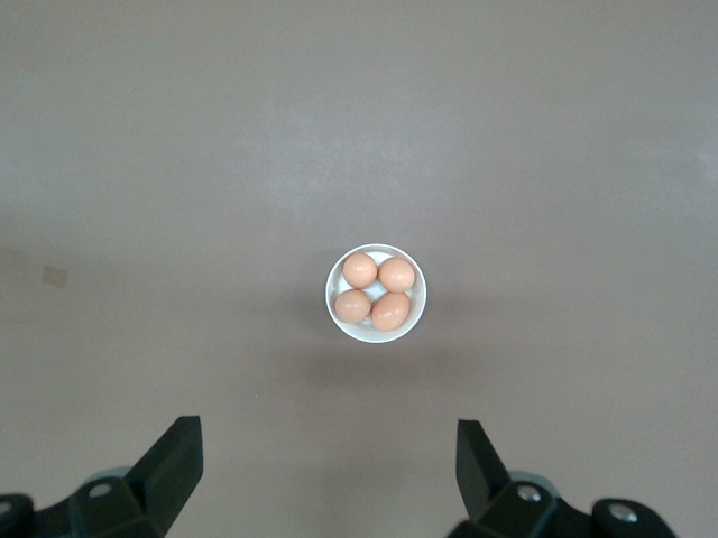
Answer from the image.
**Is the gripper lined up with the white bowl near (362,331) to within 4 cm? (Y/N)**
N

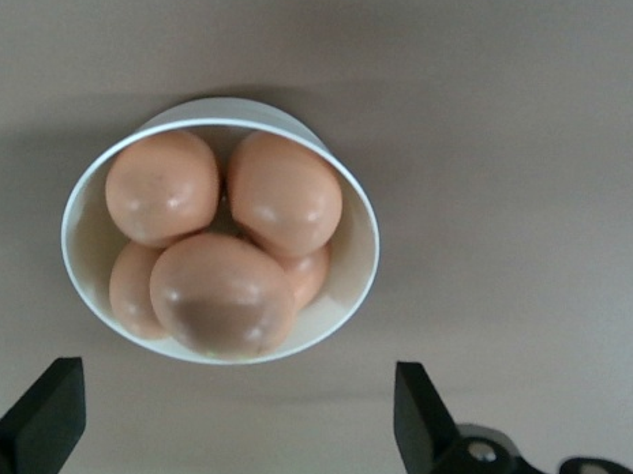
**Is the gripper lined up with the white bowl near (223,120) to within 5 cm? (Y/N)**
N

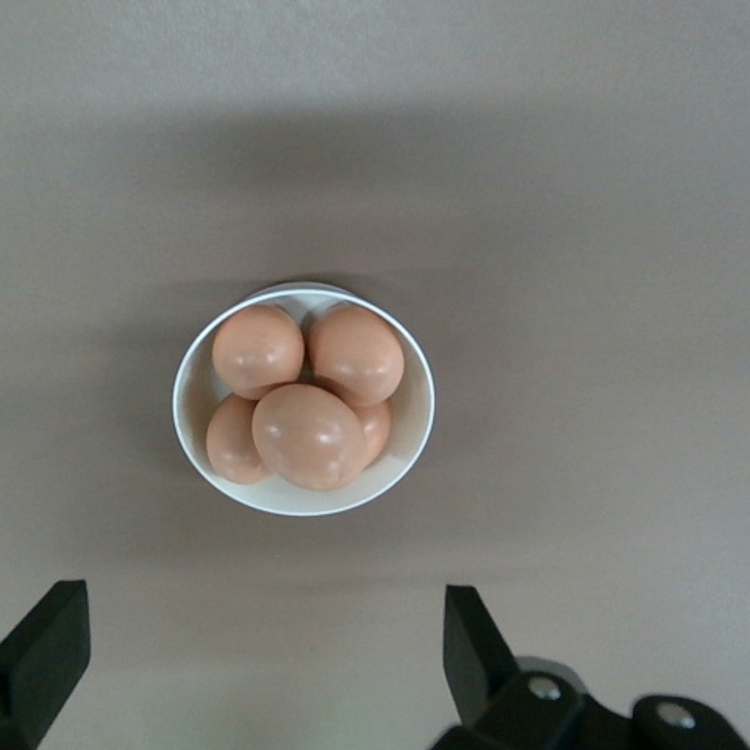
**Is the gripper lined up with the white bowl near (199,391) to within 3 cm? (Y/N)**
N

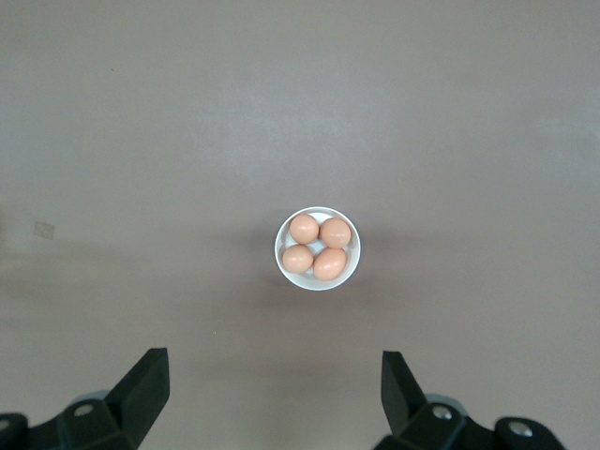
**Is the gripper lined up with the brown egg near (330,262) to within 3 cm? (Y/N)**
N

